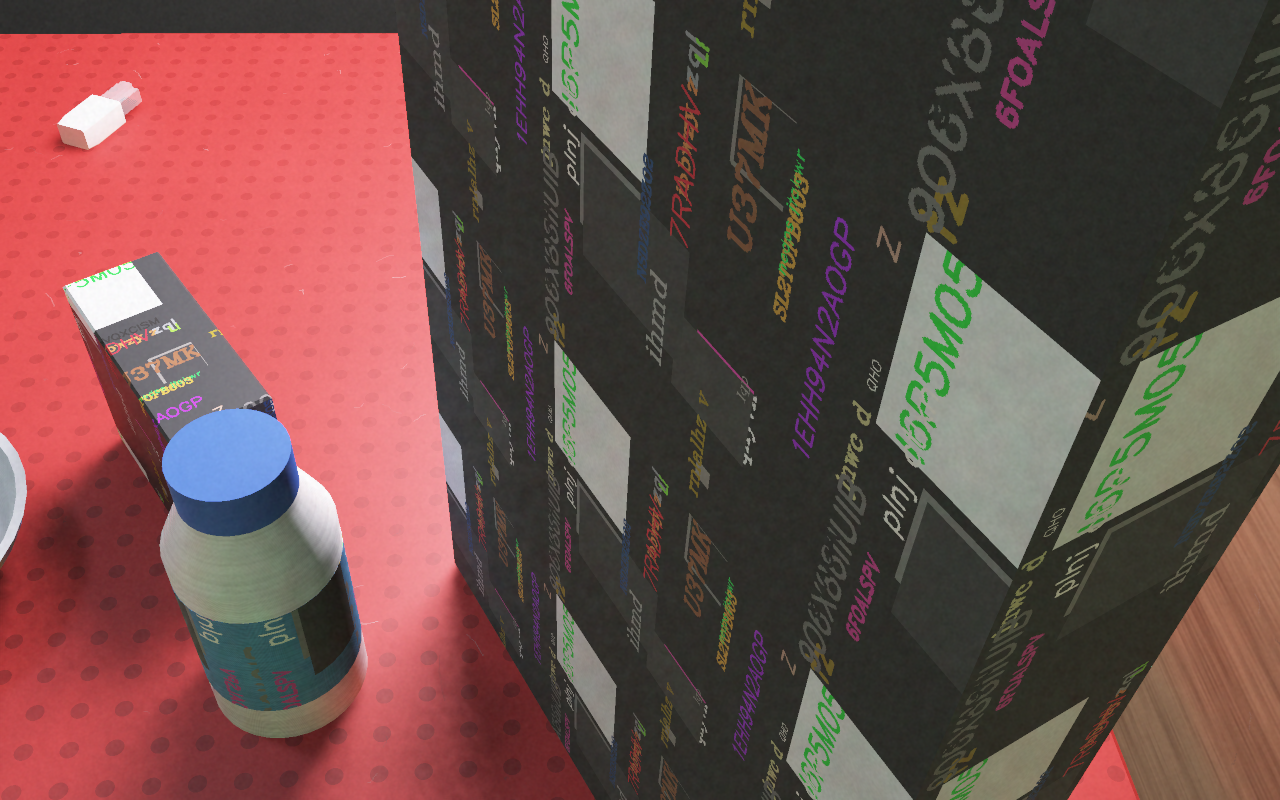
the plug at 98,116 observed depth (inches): 21.2
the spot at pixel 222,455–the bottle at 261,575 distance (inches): 1.2
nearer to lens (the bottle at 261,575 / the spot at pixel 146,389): bottle at 261,575
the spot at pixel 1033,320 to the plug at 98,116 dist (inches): 20.4
